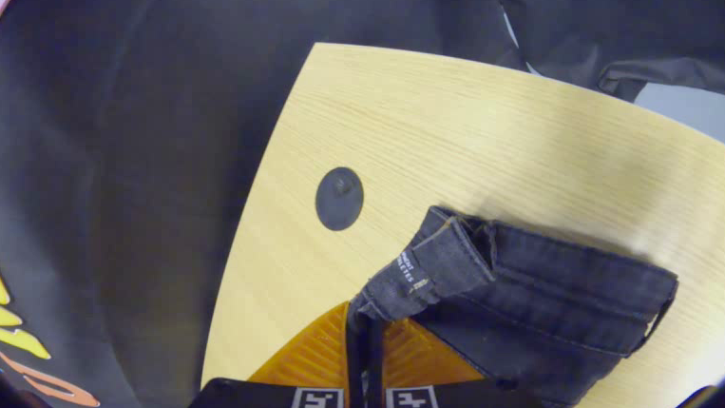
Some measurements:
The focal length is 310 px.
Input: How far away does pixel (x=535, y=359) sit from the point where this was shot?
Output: 121 millimeters
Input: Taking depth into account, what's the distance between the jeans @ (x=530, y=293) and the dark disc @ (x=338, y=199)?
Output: 174 millimeters
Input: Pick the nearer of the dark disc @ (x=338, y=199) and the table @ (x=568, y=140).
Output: the table
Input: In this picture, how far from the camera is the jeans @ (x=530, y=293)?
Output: 135 millimeters
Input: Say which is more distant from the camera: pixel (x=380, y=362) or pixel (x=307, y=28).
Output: pixel (x=307, y=28)
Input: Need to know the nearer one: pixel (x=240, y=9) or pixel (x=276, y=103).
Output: pixel (x=240, y=9)
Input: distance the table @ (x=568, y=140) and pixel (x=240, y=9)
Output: 335 millimeters
